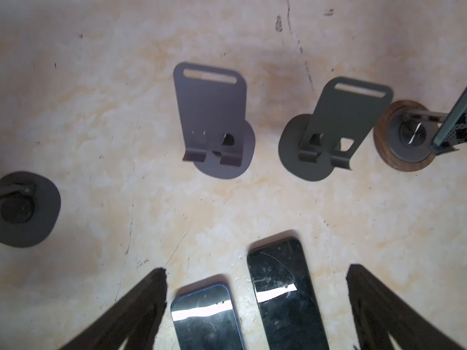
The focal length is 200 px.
- Given the gripper's current pointing direction, how far ahead of the fingertips is the phone near (292, 321)? [cm]
- 7.5 centimetres
- is the phone near (292, 321) more right than the gripper fingers
- yes
- Vertical offset of the phone near (292, 321) w.r.t. gripper axis, end-effector frame. [cm]
- down: 17.6 centimetres
